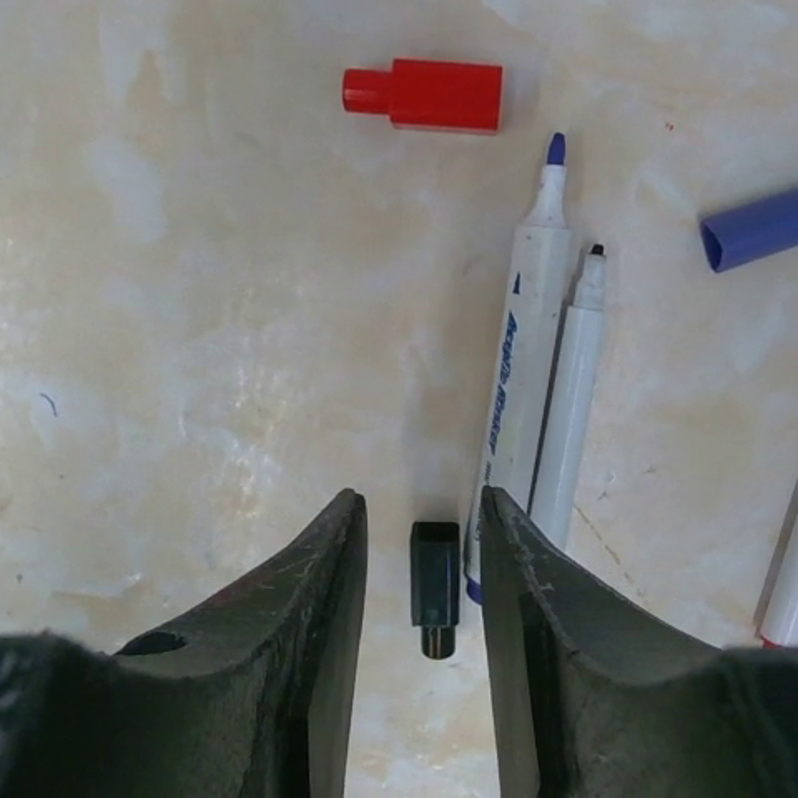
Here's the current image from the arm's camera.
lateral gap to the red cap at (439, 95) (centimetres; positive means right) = +0.3
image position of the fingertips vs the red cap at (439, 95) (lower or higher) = lower
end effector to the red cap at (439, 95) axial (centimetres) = 6.7
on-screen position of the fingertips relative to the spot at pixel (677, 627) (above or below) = above
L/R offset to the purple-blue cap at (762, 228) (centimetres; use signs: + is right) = +7.4
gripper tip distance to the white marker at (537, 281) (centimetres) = 5.5
